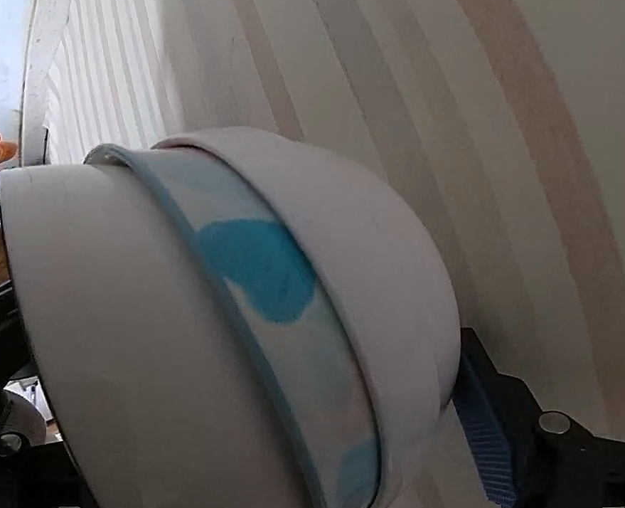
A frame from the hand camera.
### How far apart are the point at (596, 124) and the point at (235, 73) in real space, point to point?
12.6 cm

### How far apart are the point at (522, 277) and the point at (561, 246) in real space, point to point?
1.3 cm

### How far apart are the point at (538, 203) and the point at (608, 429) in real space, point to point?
5.9 cm

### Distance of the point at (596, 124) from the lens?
6.9 cm

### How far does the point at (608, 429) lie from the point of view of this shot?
8.3 cm

